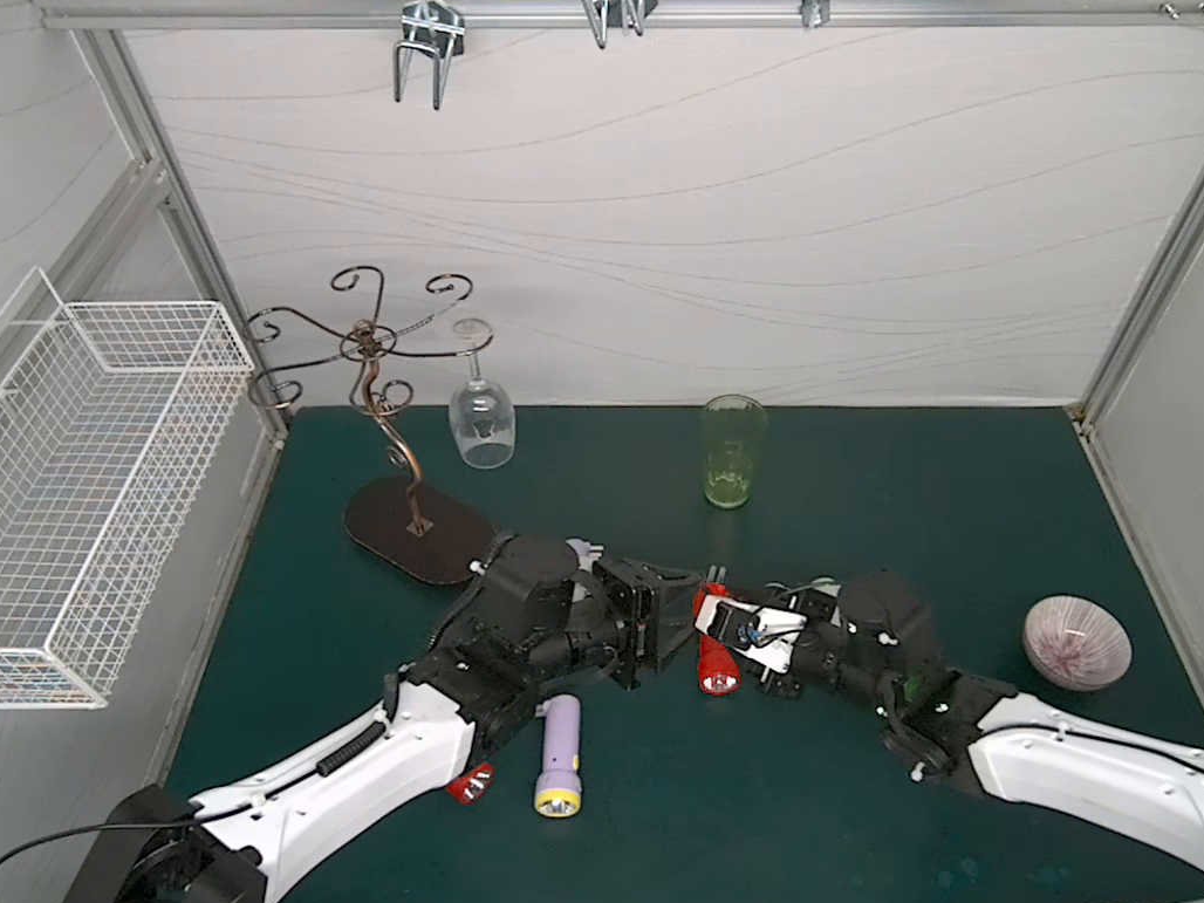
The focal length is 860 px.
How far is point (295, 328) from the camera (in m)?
0.884
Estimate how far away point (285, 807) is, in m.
0.473
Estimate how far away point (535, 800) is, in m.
0.855
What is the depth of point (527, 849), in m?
0.856
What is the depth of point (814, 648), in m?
0.726
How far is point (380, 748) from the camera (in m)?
0.534
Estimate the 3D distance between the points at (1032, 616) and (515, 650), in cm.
62.4
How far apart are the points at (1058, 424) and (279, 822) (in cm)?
114.3
